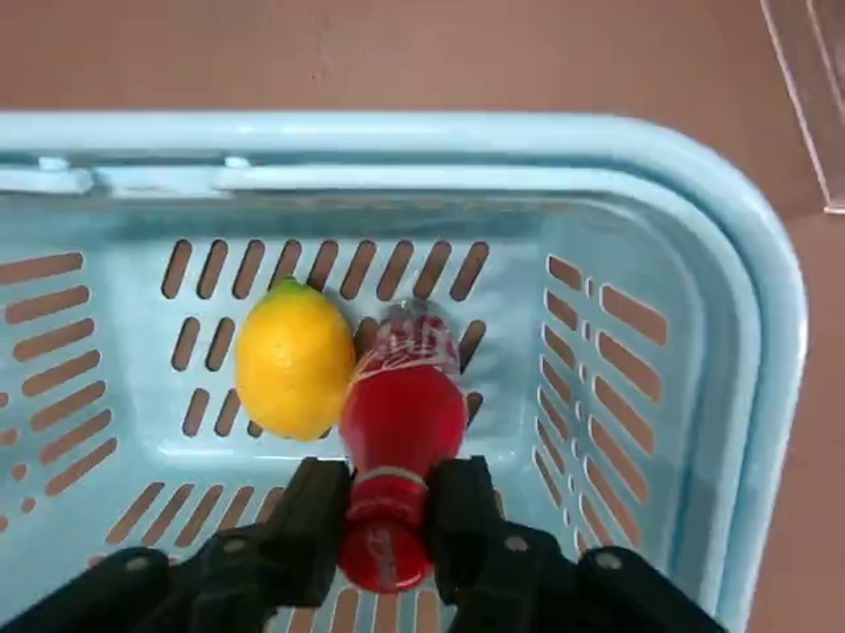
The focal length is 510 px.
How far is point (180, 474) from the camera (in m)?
0.33
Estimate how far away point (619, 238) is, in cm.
16.9
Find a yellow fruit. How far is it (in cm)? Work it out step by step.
Pixel: (293, 360)
Opposite edges: (262, 427), (327, 298)
Size in the image = sqrt((327 - 262)^2 + (427 - 298)^2) = 144 px
Real size: about 7.7 cm
Distance from the camera = focal length * real size / size in the image = 510 * 7.7 / 144 = 27.3 cm
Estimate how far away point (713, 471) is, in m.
0.14
